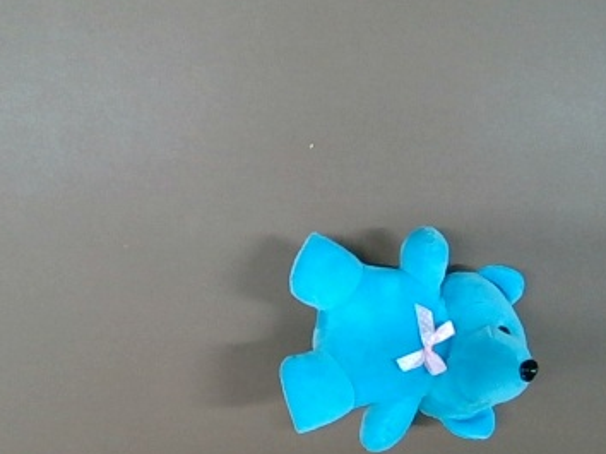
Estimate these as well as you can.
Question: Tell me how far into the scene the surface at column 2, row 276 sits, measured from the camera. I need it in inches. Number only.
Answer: 20.7

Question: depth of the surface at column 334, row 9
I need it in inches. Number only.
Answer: 20.6

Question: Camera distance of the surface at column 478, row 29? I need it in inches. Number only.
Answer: 21.0

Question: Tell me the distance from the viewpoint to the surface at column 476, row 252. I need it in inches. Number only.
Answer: 21.6

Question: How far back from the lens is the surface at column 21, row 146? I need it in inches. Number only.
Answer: 20.3

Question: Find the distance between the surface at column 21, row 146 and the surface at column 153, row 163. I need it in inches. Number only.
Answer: 4.2

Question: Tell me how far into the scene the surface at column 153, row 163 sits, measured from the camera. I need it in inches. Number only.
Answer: 20.7

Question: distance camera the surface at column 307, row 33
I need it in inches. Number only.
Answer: 20.6

